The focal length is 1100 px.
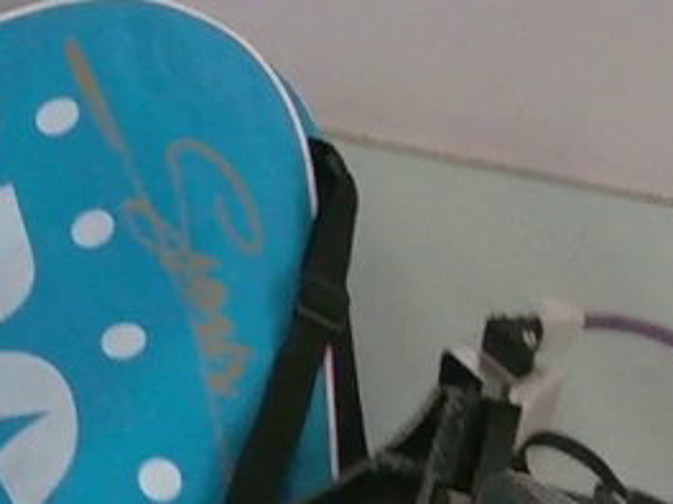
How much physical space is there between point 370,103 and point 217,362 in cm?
38.1

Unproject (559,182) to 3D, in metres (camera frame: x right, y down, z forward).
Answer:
(0.161, -0.050, 0.860)

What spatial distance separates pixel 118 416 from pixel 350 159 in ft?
1.209

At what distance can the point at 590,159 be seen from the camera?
2.851 ft

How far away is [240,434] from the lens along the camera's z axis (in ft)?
1.350

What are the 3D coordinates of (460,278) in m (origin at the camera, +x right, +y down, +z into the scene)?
(0.075, 0.018, 0.717)

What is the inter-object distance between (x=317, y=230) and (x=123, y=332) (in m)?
0.090

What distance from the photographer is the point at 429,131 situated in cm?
80.5

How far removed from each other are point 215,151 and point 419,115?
0.335 m

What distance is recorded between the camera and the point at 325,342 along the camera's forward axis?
430 millimetres

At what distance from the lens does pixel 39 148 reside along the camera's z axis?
49.3 centimetres

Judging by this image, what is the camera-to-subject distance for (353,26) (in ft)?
2.387

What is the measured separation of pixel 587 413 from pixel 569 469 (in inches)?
2.25

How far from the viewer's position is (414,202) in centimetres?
75.2

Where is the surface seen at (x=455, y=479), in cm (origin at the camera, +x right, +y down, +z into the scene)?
(3.9, 7.8, 37.9)

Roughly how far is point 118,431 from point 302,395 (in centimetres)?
7.3

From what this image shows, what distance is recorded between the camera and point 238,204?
1.536 ft

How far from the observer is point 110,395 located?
423 millimetres
